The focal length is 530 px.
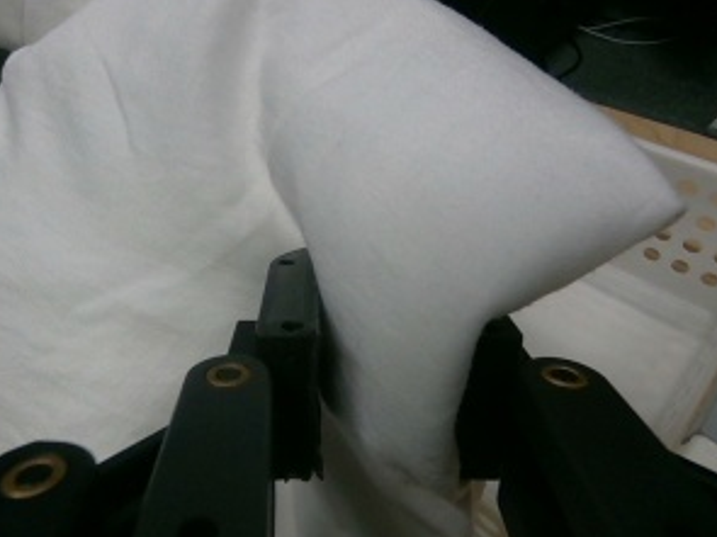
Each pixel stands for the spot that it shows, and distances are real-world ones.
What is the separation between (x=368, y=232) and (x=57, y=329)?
81 millimetres

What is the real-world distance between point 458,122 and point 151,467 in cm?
5.9

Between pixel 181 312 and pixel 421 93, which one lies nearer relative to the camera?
pixel 421 93

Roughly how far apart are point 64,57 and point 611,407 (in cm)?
14.4

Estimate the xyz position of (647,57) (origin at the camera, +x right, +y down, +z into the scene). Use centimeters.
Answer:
(90.0, -66.3, 172.9)

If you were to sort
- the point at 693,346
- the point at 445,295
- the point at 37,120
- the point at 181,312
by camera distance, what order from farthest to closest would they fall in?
the point at 693,346
the point at 37,120
the point at 181,312
the point at 445,295

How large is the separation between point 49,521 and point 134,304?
6.7 centimetres

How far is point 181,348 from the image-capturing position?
0.353 feet

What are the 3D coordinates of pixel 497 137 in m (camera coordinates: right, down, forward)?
(0.017, -0.017, 0.069)

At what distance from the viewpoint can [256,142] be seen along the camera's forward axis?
0.10 m

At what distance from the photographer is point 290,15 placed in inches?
3.53

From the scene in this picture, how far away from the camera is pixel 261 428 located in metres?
0.06

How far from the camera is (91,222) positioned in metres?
0.12

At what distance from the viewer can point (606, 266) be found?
32.9 cm

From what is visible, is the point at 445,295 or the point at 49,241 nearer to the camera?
the point at 445,295

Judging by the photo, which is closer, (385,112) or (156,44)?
(385,112)

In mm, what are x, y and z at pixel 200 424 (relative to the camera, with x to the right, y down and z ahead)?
(-18, 18, 58)

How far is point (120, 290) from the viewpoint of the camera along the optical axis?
0.364 ft

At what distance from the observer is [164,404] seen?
103 mm

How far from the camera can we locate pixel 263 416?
6.0cm

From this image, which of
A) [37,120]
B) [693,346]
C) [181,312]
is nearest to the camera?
[181,312]

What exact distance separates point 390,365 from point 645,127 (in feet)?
1.43

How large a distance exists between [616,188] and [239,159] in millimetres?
63
